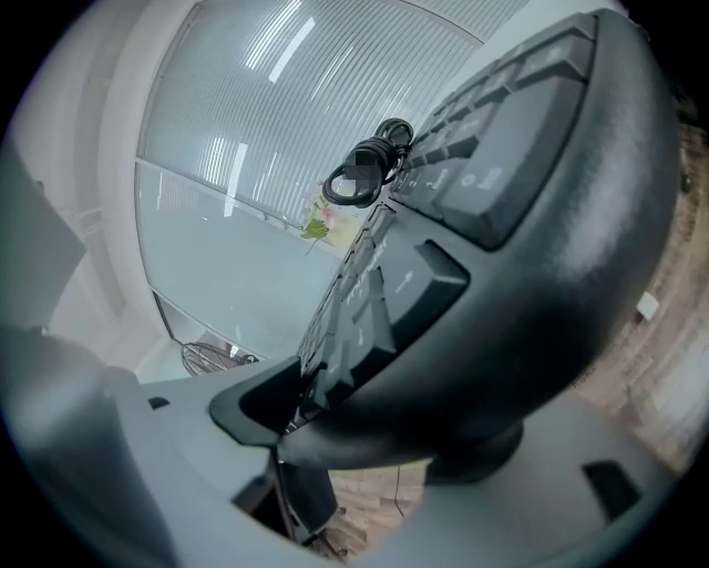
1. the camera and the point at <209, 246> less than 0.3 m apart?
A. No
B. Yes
A.
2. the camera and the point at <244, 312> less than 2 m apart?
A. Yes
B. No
A.
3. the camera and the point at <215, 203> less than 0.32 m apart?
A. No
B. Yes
A.
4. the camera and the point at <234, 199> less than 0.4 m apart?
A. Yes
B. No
B.
